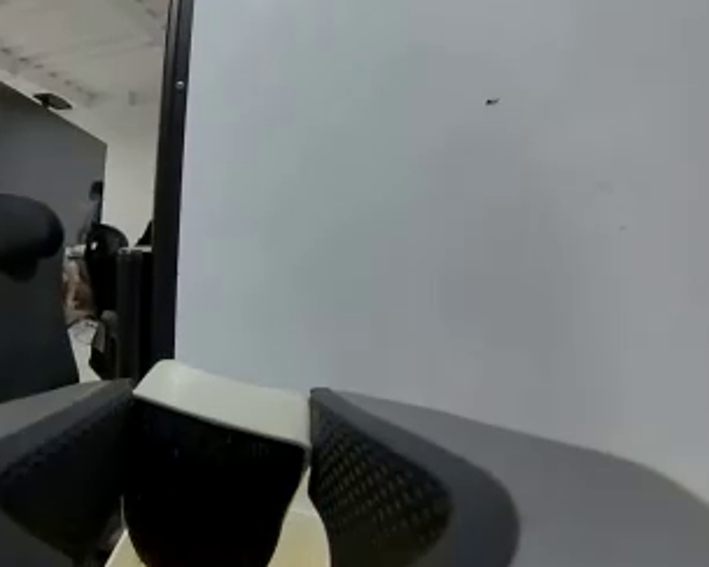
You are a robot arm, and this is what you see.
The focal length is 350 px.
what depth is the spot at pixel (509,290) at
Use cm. about 22.5cm
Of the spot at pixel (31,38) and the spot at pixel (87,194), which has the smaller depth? the spot at pixel (87,194)
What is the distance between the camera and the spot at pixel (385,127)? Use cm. about 20.8cm
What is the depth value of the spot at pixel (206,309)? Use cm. about 22.3cm
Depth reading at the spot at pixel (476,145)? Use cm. about 21.0cm
